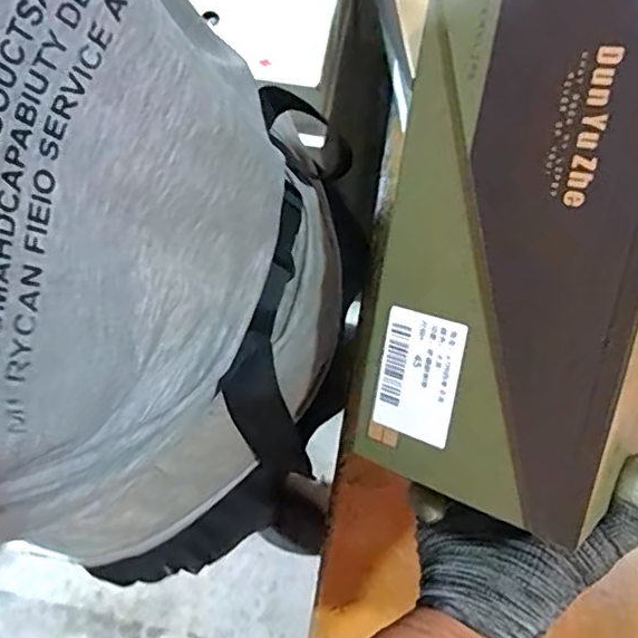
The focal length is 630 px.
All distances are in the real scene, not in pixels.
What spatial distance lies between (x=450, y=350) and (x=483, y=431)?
0.04 meters

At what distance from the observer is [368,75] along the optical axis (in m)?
0.95

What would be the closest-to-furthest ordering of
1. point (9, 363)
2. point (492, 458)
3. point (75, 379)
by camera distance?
point (9, 363)
point (75, 379)
point (492, 458)

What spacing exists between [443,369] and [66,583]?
1.35 metres

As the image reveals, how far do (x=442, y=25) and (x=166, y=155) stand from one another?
0.14 meters

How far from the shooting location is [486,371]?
0.979 feet

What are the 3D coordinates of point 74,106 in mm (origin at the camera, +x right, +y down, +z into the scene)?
(-89, -78, 241)

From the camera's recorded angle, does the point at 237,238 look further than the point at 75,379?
Yes

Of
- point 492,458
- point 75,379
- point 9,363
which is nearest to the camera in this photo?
point 9,363

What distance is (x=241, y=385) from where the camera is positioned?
360mm

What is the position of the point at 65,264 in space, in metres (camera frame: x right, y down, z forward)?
(-0.095, -0.020, 0.248)

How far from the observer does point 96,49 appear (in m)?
0.24

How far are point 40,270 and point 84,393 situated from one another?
5.5 centimetres

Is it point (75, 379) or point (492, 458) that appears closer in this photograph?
point (75, 379)

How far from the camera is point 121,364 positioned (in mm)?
285

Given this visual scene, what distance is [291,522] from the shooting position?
1336mm

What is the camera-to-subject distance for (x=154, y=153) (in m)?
0.27

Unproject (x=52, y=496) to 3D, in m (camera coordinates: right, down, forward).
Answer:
(-0.131, 0.089, 0.321)

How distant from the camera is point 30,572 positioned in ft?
4.60

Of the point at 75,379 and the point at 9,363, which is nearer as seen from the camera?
the point at 9,363

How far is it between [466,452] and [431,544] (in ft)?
0.31

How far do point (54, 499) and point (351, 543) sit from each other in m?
0.36

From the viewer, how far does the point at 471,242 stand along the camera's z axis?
300 millimetres
